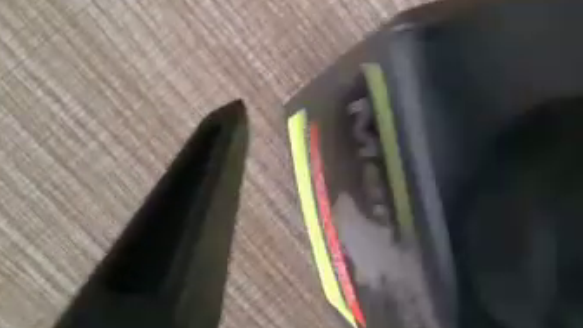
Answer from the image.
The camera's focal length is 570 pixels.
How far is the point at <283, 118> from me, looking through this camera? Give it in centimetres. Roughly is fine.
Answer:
Maybe 15 centimetres.
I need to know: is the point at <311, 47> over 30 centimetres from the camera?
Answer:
nope
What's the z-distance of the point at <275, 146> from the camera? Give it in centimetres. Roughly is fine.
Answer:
15 centimetres.
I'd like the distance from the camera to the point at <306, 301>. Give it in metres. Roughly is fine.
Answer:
0.16 metres.
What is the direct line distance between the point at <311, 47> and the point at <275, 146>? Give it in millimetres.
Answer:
roughly 28 millimetres
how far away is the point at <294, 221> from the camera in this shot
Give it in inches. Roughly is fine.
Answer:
6 inches or so.
